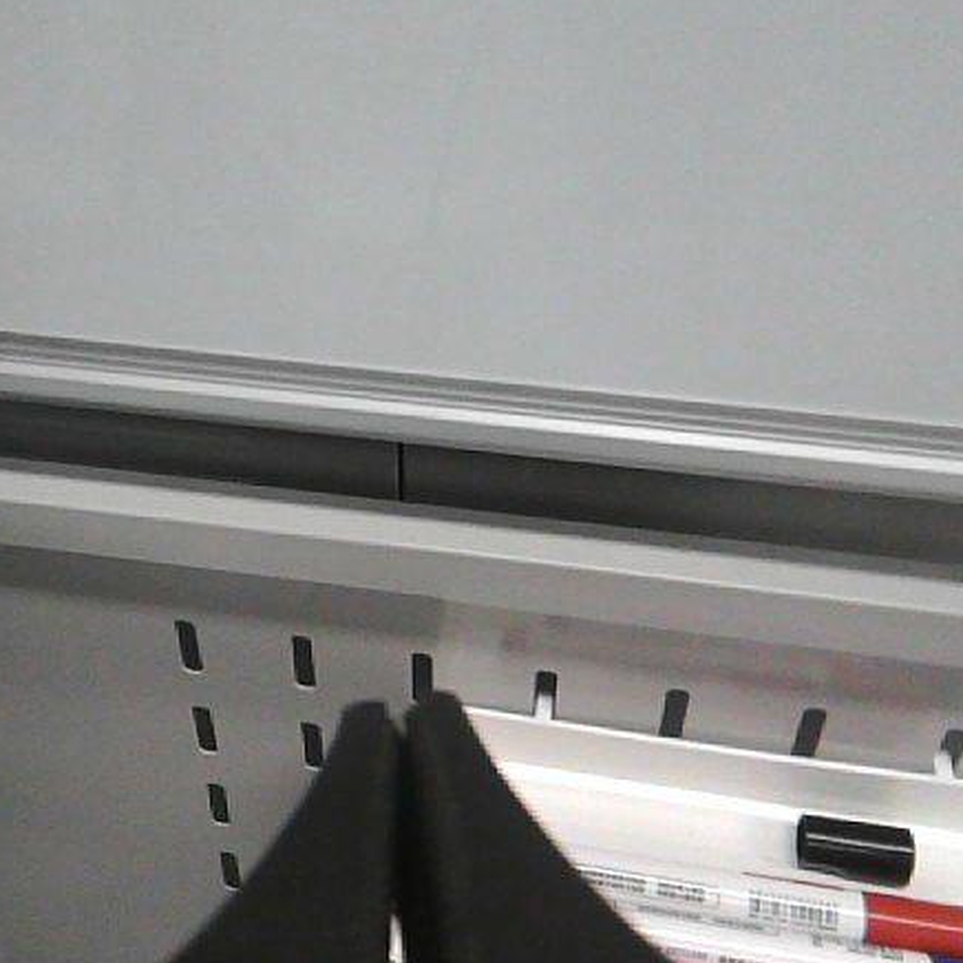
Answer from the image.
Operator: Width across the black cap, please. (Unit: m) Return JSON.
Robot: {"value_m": 0.017}
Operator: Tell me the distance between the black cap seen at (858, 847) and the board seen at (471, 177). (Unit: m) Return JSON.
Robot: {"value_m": 0.229}
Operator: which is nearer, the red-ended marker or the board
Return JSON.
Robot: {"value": "board"}
